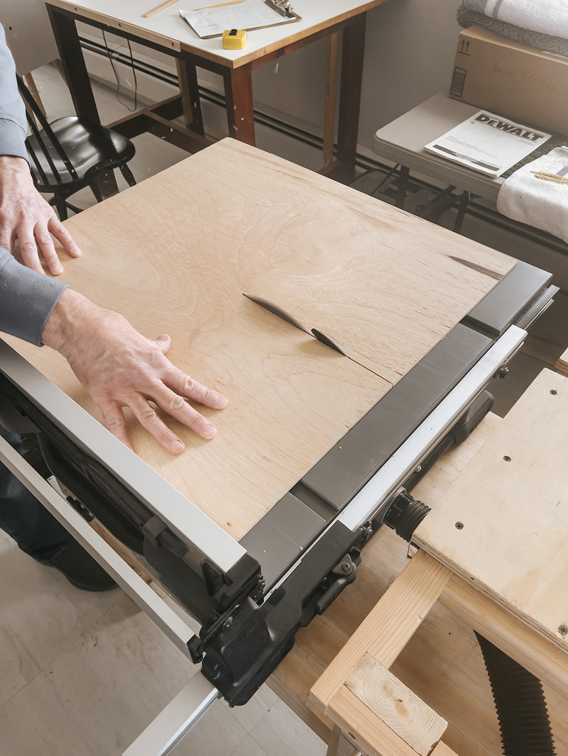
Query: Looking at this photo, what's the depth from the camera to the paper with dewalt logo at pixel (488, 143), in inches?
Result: 70.1
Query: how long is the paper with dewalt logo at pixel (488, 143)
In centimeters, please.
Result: 29.3
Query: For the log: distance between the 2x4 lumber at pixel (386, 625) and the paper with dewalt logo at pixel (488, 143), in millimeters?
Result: 1296
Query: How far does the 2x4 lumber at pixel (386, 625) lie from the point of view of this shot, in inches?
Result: 33.8
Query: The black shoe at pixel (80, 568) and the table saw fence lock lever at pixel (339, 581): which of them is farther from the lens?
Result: black shoe
